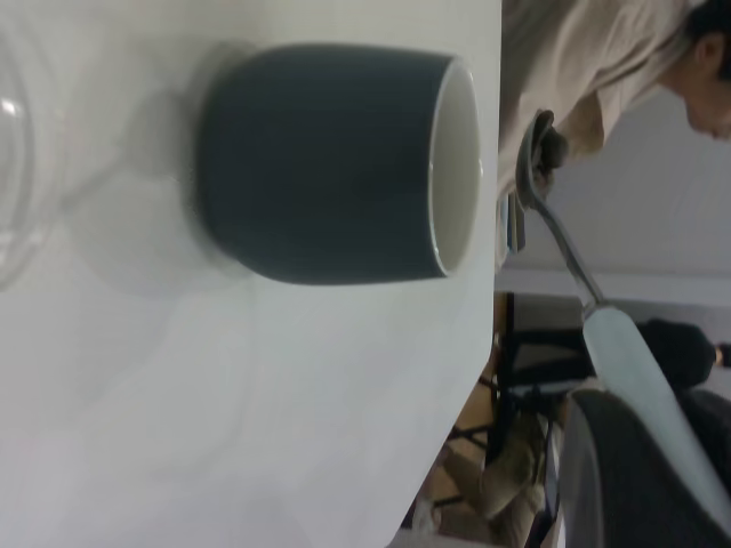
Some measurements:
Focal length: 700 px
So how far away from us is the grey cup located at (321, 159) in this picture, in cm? around 23 centimeters
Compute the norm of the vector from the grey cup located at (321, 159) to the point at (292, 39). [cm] around 12 centimeters
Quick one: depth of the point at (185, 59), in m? around 0.25 meters
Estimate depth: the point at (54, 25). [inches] around 8 inches
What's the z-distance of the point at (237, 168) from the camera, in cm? around 24 centimeters
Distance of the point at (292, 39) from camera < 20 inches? yes
